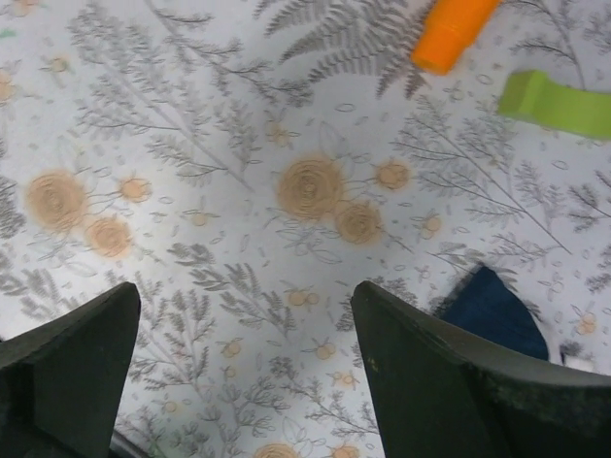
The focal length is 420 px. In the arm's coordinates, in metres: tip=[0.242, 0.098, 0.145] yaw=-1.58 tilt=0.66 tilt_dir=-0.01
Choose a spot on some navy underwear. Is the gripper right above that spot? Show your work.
Navy underwear: pixel (497, 311)
Spot straight below the gripper: (247, 220)
Offset right in the picture ≈ 0.176 m
Offset up in the picture ≈ -0.065 m
Picture right, in the arm's axes = (cos(yaw), sin(yaw)) = (cos(-1.58), sin(-1.58)) = (-0.009, -1.000)
Picture up, in the arm's axes = (-sin(yaw), cos(yaw)) = (1.000, -0.009)
Move = offset right × picture right + offset up × picture up = 0.176 × (-0.009, -1.000) + (-0.065) × (1.000, -0.009) = (-0.067, -0.175) m
Target = tip + move = (0.242, 0.098) + (-0.067, -0.175) = (0.175, -0.077) m
Distance to move = √((-0.067)² + (-0.175)²) = 0.187 m
Lined up (within 0.02 m)? 0.187 ≥ 0.02, so no
